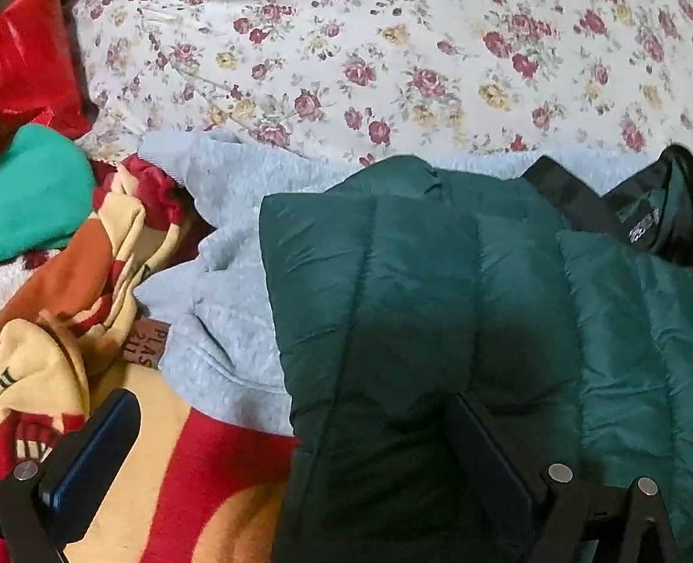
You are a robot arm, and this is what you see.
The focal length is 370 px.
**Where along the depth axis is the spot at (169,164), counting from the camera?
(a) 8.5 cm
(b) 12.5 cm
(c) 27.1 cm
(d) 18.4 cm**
c

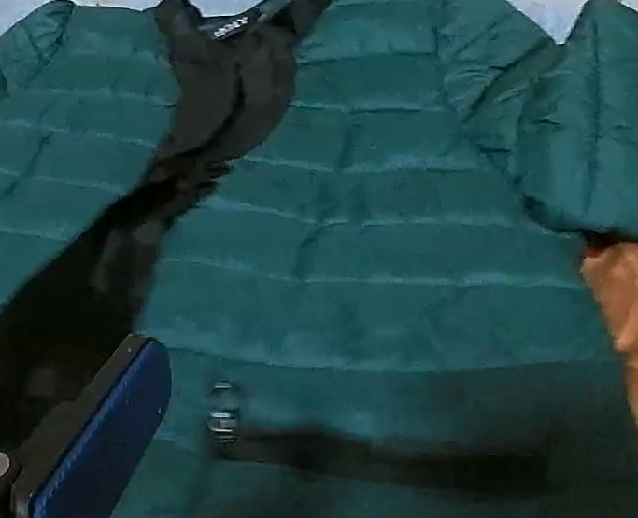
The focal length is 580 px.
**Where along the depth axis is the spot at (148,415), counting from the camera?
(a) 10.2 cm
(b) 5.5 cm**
a

